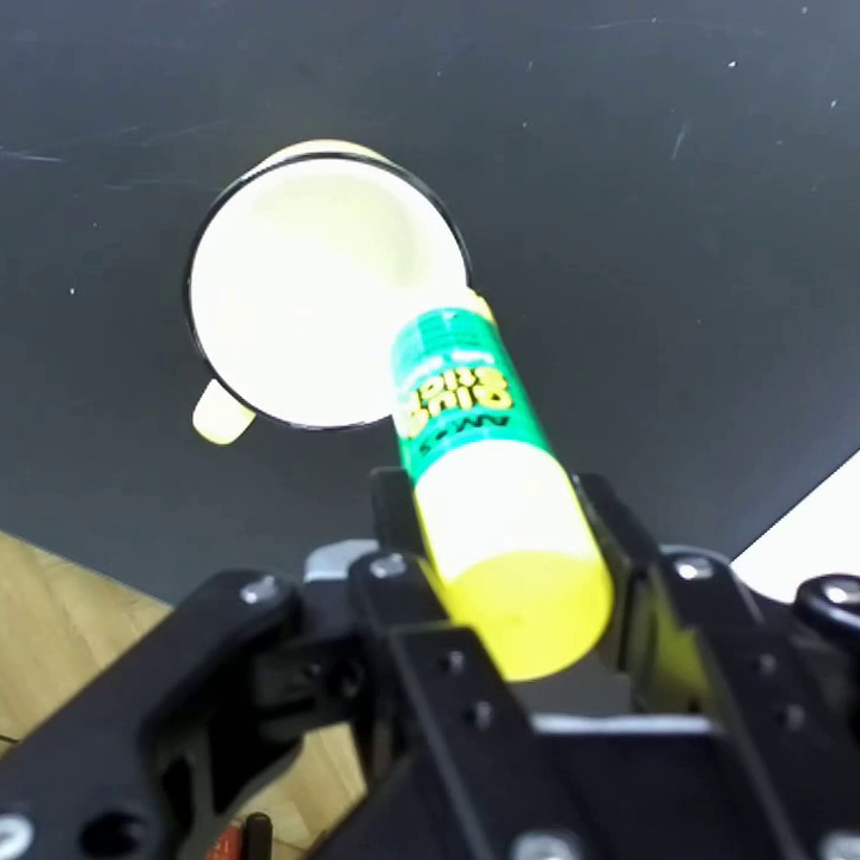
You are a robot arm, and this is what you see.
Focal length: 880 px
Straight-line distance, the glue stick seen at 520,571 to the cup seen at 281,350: 179 millimetres.
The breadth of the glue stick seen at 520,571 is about 27 millimetres.
